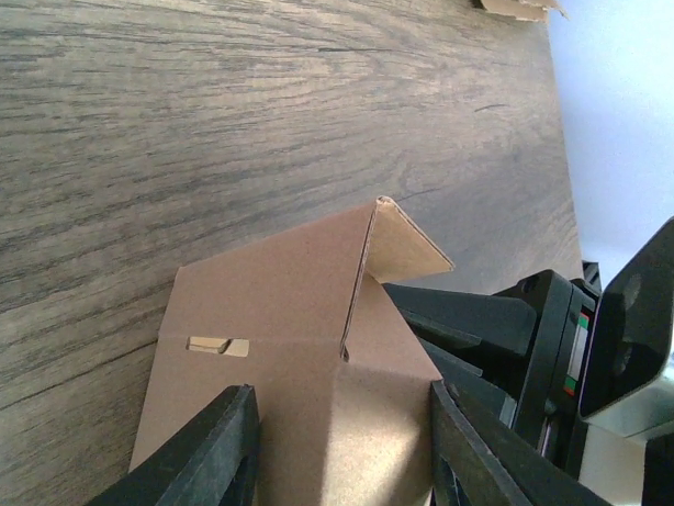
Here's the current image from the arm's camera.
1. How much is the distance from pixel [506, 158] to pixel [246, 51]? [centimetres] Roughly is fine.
31 centimetres
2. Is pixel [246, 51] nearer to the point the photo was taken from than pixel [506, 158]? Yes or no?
yes
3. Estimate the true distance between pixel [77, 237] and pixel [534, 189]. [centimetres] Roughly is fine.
46 centimetres
